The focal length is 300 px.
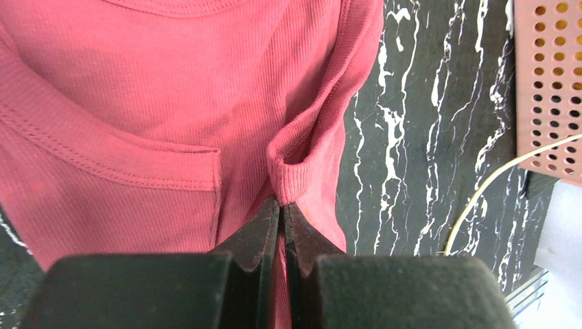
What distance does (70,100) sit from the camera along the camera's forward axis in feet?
0.404

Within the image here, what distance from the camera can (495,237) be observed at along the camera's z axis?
407 mm

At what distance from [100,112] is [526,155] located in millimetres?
373

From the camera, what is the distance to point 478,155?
32.8 centimetres

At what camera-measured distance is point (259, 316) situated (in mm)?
60

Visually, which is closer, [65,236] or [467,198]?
[65,236]

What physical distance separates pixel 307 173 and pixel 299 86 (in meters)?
0.056

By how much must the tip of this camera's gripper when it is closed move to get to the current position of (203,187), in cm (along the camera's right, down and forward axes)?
(-4.1, -0.7, 0.6)

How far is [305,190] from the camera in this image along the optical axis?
143 millimetres

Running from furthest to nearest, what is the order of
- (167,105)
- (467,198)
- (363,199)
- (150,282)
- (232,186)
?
(467,198) → (363,199) → (232,186) → (167,105) → (150,282)

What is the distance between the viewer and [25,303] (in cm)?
14.1

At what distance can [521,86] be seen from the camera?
1.043 ft

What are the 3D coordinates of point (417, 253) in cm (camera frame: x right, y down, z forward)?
(13.9, 9.0, 31.1)

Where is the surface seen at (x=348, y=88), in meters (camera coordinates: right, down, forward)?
(0.036, -0.046, 0.170)

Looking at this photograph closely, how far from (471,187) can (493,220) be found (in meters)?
0.095

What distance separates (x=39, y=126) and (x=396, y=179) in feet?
0.806

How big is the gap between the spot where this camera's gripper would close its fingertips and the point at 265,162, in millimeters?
31

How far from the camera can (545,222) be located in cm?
50.4

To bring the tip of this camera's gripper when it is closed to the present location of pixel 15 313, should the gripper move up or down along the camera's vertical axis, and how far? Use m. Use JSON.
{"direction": "down", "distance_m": 0.052}

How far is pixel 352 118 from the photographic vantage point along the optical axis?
0.715ft

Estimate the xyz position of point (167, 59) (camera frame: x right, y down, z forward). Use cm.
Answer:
(-5.6, -5.1, 13.9)

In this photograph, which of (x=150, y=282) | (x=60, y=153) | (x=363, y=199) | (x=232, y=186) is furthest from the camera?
(x=363, y=199)

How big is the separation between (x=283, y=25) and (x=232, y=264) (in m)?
0.148

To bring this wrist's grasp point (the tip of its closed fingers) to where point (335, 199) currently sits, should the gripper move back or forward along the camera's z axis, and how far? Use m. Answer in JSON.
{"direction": "forward", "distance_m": 0.081}

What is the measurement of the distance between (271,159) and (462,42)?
23.4 centimetres

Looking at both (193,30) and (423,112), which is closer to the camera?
(193,30)

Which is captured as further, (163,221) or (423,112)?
(423,112)
